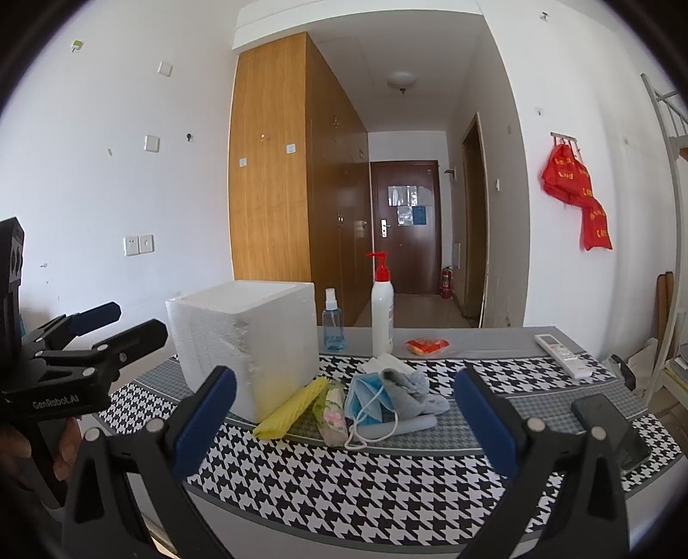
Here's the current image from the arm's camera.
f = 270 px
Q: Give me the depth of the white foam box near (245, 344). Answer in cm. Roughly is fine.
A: 28 cm
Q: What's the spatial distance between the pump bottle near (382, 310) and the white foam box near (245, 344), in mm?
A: 259 mm
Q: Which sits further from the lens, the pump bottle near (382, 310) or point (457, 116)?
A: point (457, 116)
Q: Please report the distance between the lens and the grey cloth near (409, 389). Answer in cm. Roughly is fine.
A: 32 cm
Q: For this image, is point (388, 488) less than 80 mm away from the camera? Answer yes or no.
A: no
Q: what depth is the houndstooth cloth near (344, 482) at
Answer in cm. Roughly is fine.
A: 22 cm
